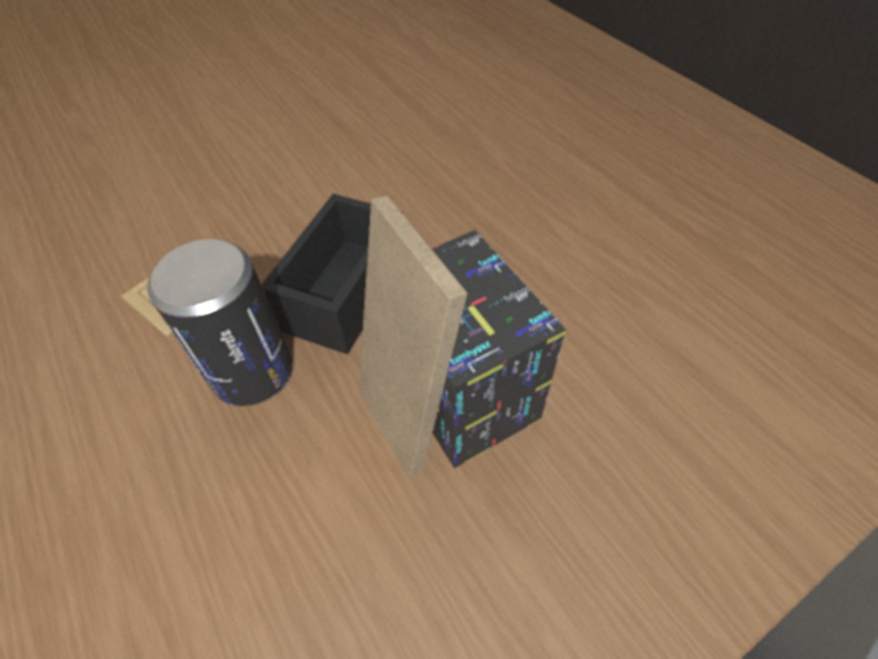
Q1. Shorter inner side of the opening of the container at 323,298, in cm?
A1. 5

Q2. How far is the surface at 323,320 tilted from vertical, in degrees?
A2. 0

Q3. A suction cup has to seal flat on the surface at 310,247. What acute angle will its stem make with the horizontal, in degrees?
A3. 1

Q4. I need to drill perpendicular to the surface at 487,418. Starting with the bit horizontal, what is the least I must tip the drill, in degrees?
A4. 0

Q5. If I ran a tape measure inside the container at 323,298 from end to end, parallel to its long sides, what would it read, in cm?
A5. 10

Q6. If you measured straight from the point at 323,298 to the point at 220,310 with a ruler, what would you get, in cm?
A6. 15

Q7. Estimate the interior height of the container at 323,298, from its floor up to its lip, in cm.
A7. 5

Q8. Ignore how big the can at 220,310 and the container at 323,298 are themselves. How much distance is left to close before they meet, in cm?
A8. 1

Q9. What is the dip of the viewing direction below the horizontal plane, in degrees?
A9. 53

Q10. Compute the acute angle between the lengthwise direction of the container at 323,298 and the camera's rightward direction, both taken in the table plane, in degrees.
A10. 68

